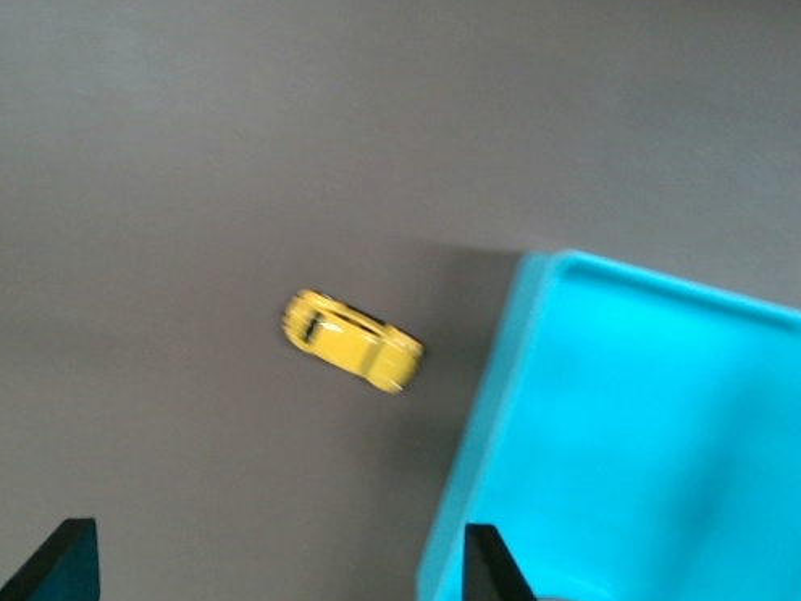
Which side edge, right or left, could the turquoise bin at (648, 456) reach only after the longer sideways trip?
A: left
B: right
A
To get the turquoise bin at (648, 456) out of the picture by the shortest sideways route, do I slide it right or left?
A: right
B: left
A
